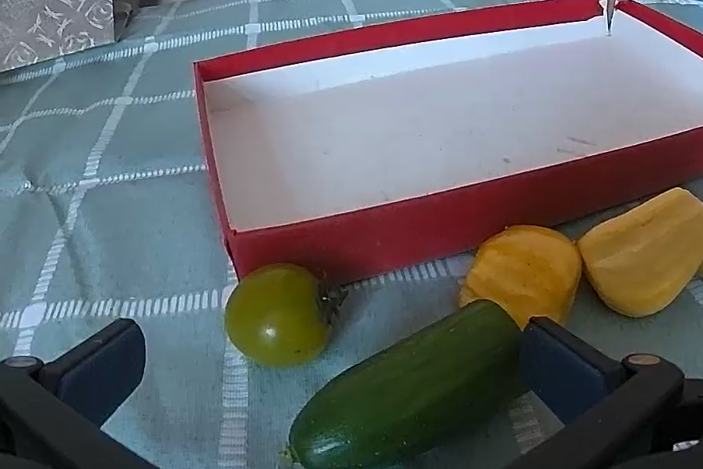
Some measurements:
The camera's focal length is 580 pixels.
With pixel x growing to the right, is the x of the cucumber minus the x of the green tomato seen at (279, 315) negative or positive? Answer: positive
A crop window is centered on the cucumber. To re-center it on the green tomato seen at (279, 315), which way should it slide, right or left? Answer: left
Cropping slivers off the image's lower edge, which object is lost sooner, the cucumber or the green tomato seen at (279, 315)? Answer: the cucumber
